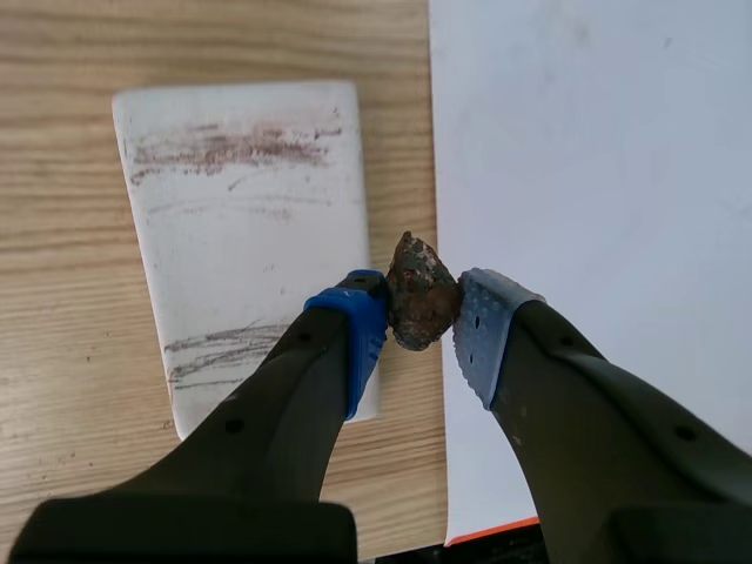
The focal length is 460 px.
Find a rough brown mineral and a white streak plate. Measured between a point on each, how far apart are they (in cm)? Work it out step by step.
Rough brown mineral: at (420, 296), depth: about 12.8 cm
White streak plate: at (241, 235), depth: about 11.9 cm
Difference in the image plane: about 4.9 cm
Depth difference = 12.8 - 11.9 = 0.9 cm
Straight-line distance = sqrt(difference in the image plane^2 + depth difference^2) = sqrt(4.9^2 + 0.9^2) = 5.0 cm
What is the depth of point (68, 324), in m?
0.129
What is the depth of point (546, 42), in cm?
13.4
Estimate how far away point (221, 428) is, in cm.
8.1
